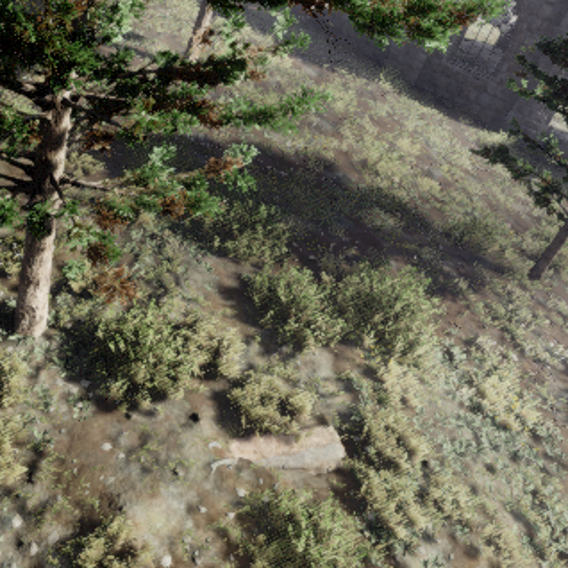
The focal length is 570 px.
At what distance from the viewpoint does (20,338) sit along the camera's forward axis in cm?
713

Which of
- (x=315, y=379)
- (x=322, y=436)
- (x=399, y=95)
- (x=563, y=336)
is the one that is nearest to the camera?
(x=322, y=436)

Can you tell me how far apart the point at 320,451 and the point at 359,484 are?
638 mm

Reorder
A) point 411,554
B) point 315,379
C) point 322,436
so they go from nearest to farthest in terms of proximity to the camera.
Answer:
1. point 411,554
2. point 322,436
3. point 315,379

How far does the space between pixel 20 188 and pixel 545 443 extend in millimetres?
8735

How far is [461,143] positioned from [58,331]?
48.0ft

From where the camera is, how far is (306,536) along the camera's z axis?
22.6 feet

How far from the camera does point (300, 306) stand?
9.09 meters

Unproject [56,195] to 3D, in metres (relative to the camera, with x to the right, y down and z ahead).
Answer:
(-2.62, -1.02, 6.23)

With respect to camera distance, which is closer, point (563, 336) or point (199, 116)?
point (199, 116)

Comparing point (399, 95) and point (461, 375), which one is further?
point (399, 95)

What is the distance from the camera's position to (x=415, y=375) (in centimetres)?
950

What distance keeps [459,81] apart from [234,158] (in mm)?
16389

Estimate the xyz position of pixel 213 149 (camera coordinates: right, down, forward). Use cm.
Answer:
(-162, -307, 1249)

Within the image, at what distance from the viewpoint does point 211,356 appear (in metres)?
8.15

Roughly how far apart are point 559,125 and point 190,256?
811 inches

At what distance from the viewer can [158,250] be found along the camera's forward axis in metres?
9.32

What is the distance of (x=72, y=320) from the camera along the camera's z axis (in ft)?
25.2

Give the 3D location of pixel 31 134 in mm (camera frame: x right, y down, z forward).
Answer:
(-2210, -1302, 4656)

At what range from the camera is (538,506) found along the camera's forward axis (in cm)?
889

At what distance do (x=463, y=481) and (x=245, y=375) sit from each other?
10.6 ft

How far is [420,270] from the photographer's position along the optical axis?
39.5 feet

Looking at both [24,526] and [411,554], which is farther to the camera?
[411,554]
